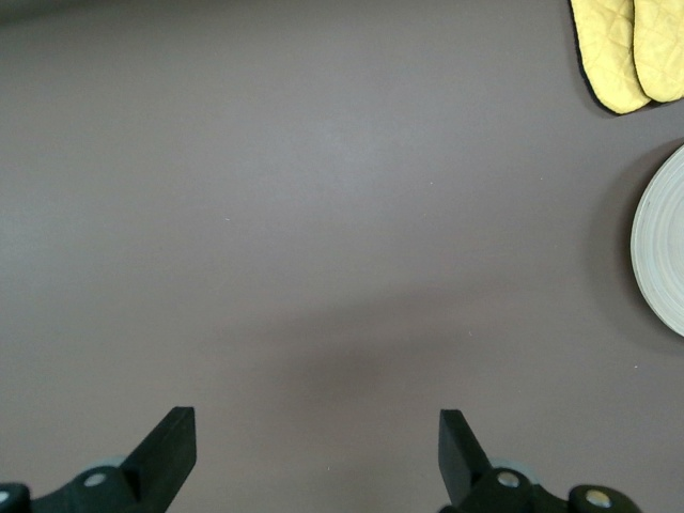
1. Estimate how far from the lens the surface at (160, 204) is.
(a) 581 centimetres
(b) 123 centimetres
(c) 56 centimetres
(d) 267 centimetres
c
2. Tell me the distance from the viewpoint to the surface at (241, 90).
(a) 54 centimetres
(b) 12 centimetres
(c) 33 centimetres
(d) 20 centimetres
a
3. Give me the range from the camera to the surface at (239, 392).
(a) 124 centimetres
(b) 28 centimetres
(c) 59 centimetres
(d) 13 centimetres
c
